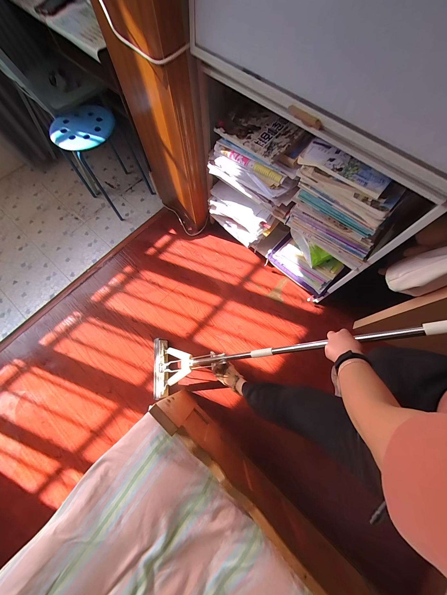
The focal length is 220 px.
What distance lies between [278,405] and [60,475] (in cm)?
108.5

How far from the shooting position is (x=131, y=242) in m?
1.415

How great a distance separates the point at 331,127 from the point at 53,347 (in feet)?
5.012

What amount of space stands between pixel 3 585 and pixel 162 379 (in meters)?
0.662

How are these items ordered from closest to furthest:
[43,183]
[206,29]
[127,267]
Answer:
[206,29], [127,267], [43,183]

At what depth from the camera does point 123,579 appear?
53.6 centimetres

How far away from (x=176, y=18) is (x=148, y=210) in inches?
39.66

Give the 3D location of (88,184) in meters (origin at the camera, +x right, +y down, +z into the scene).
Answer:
(-0.923, -0.775, 1.488)

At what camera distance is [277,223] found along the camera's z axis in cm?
106.5

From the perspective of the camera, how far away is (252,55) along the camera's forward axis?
1.570ft

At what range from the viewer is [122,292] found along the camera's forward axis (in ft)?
4.230

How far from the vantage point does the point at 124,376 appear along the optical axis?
113.4 cm

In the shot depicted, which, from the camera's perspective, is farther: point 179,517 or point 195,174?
point 195,174

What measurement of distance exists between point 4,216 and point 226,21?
1.919 meters

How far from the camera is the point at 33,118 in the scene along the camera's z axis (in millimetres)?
1487

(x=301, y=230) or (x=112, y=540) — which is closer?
(x=112, y=540)

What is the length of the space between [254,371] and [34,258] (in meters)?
1.563

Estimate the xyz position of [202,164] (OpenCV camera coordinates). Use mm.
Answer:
(-99, -615, 1001)

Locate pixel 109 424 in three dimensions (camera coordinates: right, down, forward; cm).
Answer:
(-55.6, 62.4, 106.5)

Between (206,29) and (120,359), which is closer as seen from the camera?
(206,29)

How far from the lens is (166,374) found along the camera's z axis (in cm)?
106.9

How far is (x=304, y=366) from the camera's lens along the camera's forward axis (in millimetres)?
1121

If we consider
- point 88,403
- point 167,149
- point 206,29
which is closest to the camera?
point 206,29
